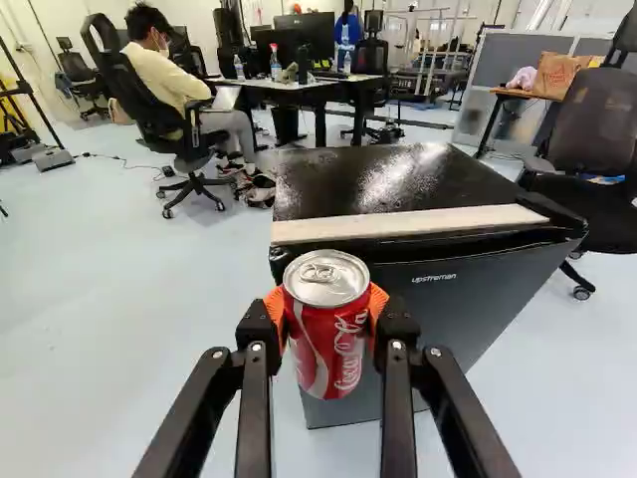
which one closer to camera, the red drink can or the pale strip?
red drink can

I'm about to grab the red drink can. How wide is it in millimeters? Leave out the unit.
50

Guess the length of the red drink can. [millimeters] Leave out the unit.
114

